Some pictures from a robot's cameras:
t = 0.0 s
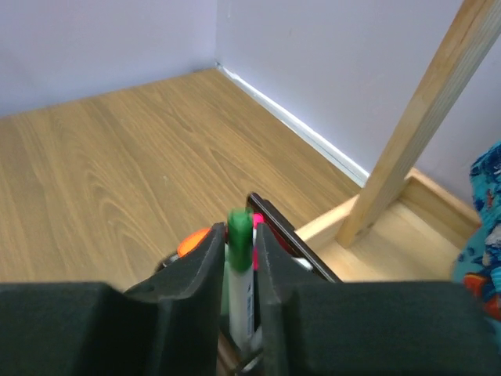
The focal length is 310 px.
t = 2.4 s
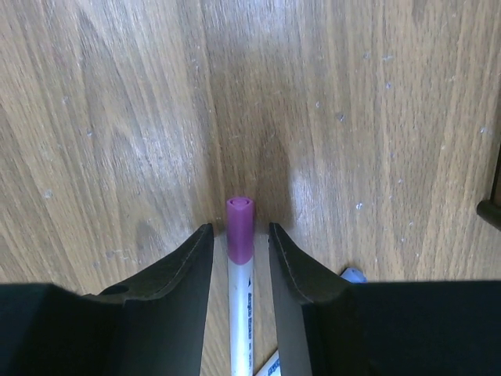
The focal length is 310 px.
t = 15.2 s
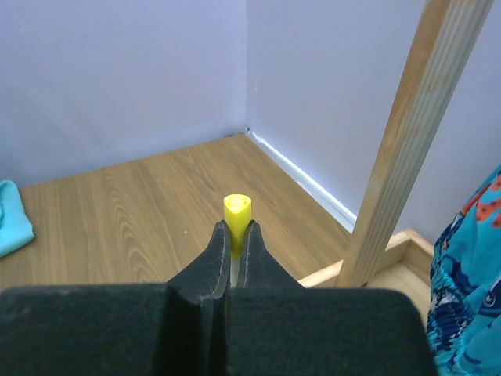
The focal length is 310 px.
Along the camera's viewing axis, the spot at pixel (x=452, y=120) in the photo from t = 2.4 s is 136 millimeters out.
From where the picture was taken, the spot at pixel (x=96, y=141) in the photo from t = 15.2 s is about 638 millimeters away.
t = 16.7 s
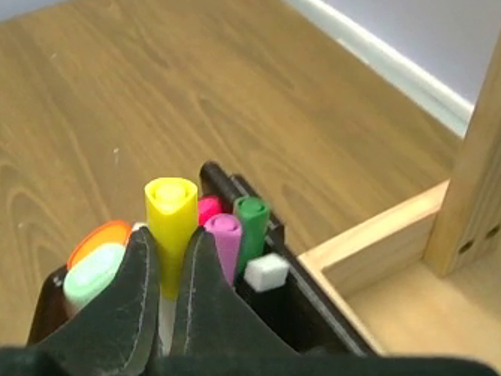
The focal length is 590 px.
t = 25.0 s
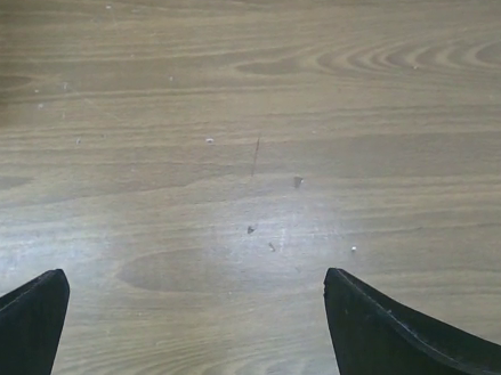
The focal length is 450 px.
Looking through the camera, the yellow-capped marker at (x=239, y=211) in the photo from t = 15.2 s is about 132 millimeters away.
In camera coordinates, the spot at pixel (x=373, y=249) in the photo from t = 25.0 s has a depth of 309 millimeters.
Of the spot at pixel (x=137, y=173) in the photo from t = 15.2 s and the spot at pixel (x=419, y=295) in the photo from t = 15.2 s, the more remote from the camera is the spot at pixel (x=137, y=173) in the photo from t = 15.2 s.
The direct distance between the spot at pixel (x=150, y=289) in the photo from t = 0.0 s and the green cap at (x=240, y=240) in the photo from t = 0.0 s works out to 68 millimeters.
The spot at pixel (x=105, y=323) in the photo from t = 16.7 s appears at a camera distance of 88 millimeters.
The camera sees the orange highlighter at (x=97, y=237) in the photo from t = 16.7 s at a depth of 200 millimeters.
